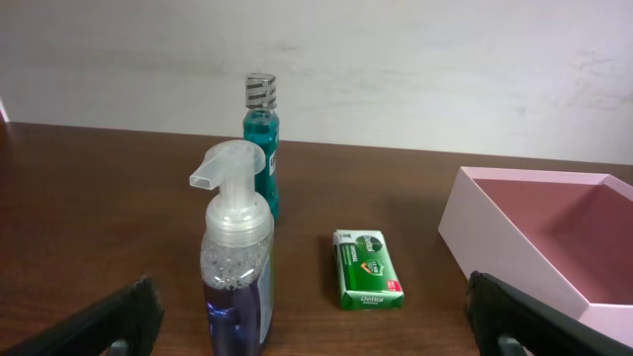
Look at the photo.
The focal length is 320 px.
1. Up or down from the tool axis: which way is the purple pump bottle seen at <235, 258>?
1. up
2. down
2
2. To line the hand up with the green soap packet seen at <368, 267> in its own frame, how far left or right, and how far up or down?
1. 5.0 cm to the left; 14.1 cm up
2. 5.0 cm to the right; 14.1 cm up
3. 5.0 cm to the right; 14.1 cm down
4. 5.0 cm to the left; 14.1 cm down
3
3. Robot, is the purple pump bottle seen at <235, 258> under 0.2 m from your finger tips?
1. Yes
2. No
1
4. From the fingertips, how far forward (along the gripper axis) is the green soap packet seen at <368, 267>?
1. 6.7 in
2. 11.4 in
1
